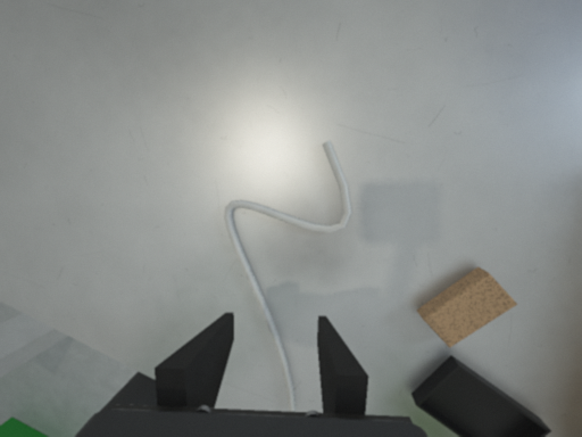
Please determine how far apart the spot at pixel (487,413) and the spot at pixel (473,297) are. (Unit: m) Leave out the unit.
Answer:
0.102
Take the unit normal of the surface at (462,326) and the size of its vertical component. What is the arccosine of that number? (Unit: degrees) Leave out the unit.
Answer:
0
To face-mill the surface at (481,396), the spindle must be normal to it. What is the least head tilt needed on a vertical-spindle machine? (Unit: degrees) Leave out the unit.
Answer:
0
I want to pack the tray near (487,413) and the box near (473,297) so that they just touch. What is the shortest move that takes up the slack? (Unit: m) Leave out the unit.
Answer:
0.016
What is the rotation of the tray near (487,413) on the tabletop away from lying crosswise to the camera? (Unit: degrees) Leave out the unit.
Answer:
34
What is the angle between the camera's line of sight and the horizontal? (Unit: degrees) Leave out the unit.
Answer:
78
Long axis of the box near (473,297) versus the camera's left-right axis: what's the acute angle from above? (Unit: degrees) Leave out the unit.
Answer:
44
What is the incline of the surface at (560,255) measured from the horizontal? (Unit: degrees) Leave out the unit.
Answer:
0
